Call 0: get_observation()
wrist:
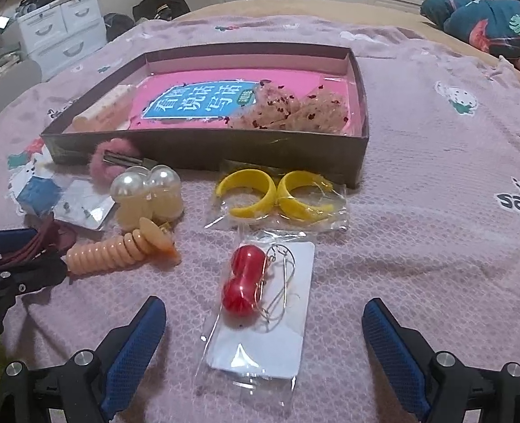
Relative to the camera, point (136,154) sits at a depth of 189 mm.
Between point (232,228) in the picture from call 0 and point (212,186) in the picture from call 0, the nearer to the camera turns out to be point (232,228) in the picture from call 0.
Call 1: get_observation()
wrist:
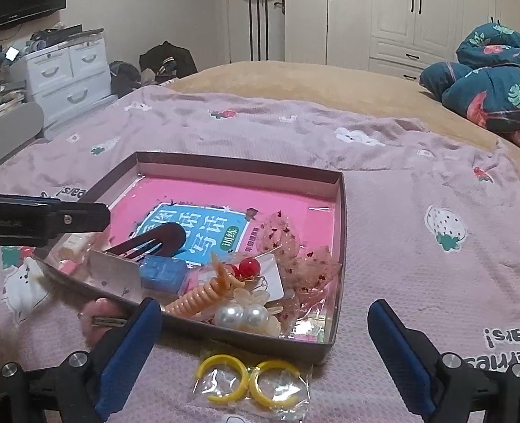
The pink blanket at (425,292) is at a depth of 217 mm.
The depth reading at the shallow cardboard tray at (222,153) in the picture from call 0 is 182 mm.
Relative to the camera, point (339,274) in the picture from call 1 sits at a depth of 212 mm.
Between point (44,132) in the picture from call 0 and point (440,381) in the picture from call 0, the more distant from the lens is point (44,132) in the picture from call 0.
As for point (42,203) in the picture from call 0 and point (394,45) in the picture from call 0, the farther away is point (394,45) in the picture from call 0.
